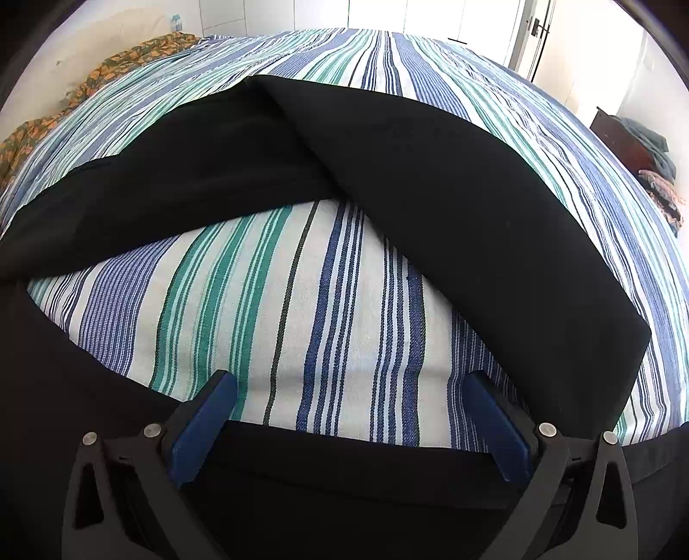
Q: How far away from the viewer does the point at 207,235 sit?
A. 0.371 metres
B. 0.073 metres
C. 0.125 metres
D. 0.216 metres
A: C
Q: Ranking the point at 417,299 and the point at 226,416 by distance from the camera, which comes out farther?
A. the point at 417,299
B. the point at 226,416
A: A
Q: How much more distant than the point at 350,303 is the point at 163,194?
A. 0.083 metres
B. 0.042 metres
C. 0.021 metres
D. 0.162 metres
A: C
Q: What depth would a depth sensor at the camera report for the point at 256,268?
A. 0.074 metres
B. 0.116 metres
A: B
